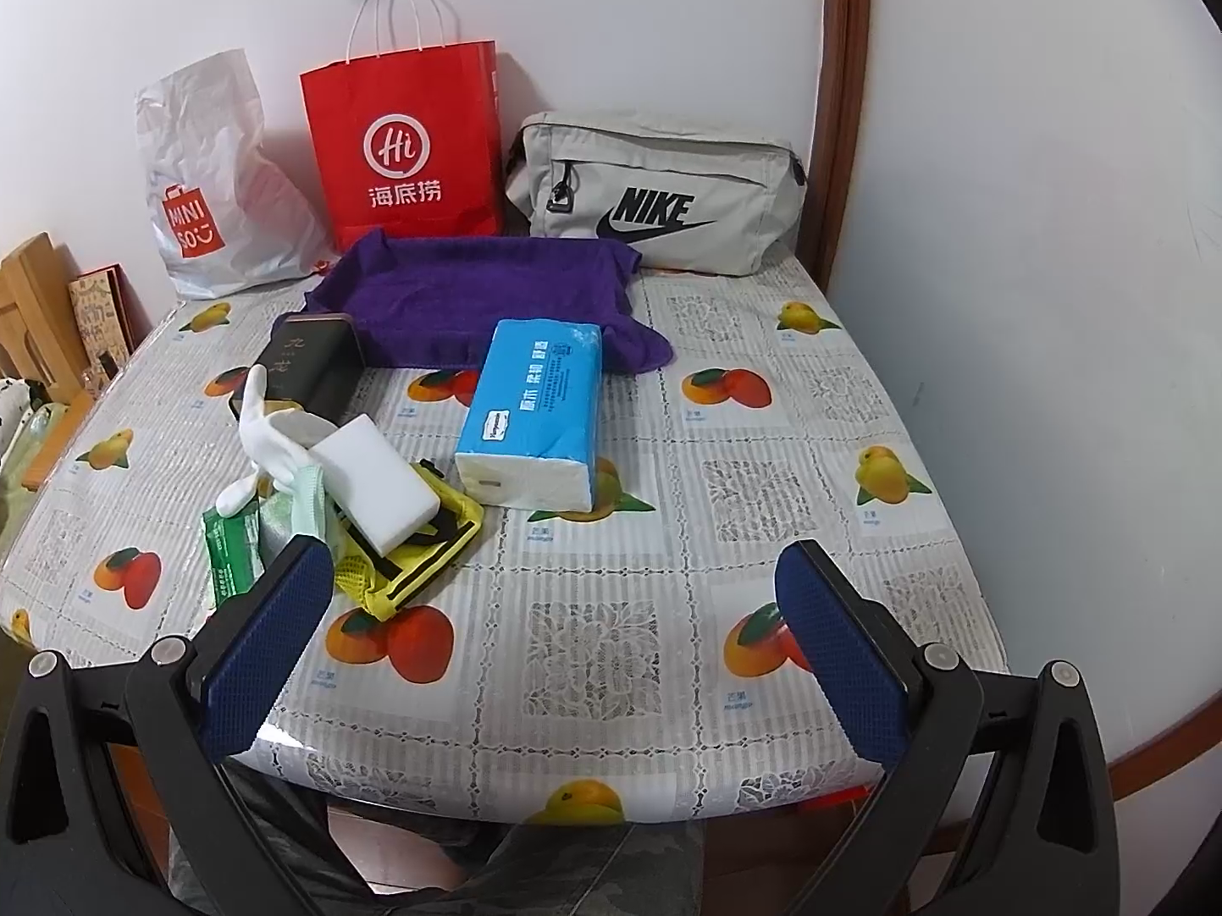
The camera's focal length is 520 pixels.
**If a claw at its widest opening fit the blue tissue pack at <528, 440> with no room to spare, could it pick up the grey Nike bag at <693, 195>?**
No

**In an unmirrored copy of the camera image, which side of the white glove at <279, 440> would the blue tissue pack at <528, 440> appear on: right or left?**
Right

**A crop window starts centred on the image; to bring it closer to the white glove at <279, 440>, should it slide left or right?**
Left

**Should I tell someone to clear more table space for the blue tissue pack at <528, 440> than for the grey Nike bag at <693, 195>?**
No

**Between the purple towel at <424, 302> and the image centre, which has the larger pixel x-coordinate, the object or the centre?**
The centre

